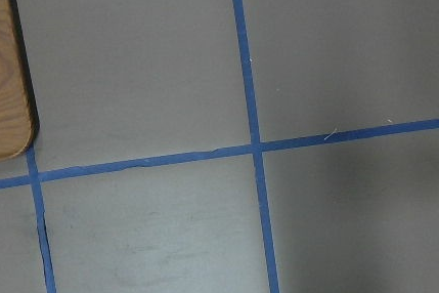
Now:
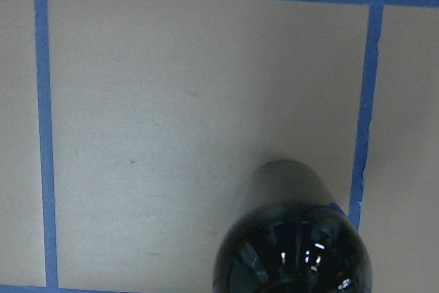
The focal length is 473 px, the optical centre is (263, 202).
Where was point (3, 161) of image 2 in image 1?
[240, 272]
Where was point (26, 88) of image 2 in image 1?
[252, 219]
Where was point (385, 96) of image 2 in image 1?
out of view
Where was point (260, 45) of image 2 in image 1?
[409, 161]
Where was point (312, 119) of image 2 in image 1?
out of view
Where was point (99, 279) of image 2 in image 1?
out of view
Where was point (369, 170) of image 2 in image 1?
out of view
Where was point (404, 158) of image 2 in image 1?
out of view
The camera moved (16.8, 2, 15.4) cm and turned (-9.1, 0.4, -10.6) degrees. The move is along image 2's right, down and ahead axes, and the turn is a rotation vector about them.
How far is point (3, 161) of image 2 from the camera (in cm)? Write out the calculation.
In image 1: (240, 272)
Lens distortion: small
With the camera's turn undone = (240, 272) rotated by (9.1, -0.4, 10.6) degrees = (231, 191)
Disparity in x = 231 - 3 = 228 px
Pixels from centre = 231 - 263 = -32 px
Depth = (focal length * move right - pixels from centre * move ahead) / disparity = (473 * 16.8 - (-32) * 15.4) / 228 = (7946.4 - (-492.8)) / 228 = 8439.2 / 228 = 37.0 cm
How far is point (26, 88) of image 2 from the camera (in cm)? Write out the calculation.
In image 1: (252, 219)
Lens distortion: small
With the camera's turn undone = (252, 219) rotated by (9.1, -0.4, 10.6) degrees = (253, 141)
Disparity in x = 253 - 26 = 227 px
Pixels from centre = 253 - 263 = -10 px
Depth = (focal length * move right - pixels from centre * move ahead) / disparity = (473 * 16.8 - (-10) * 15.4) / 227 = (7946.4 - (-154)) / 227 = 8100.4 / 227 = 35.7 cm
